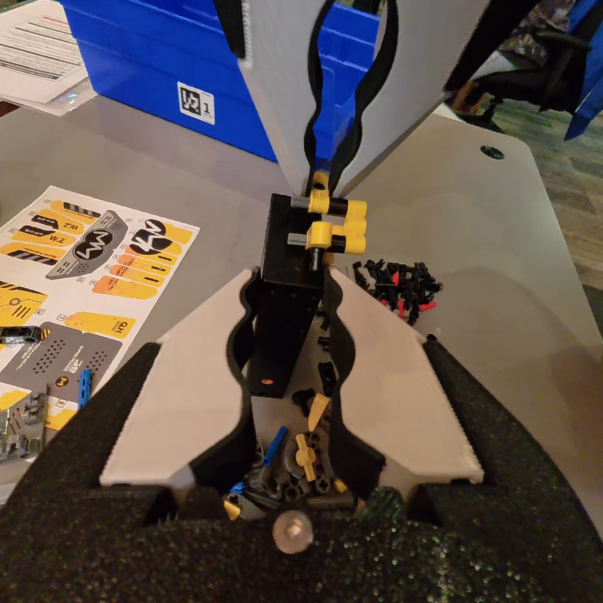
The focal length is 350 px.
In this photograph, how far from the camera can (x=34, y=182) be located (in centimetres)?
29.0

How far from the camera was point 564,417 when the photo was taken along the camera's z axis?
0.246 m

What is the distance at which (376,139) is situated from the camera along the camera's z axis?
0.400 ft

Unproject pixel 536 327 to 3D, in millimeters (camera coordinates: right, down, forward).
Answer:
(193, 22, 296)

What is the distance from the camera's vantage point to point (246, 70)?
10.6 centimetres

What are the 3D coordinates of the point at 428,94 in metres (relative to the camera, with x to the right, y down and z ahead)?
(0.038, -0.062, 0.108)

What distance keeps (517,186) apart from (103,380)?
1.613 ft

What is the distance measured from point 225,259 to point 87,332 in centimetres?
10.9

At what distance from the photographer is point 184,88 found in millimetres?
350

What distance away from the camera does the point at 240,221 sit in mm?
310

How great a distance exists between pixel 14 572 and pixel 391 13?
14.2cm

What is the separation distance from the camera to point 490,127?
202.1 centimetres

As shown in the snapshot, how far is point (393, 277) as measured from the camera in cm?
29.7

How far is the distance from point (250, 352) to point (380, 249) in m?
0.237

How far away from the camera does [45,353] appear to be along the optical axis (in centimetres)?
20.4

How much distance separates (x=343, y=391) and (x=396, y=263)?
0.244 metres

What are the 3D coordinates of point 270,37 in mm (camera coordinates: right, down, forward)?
(-9, -72, 98)

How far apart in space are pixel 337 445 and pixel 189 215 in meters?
0.271
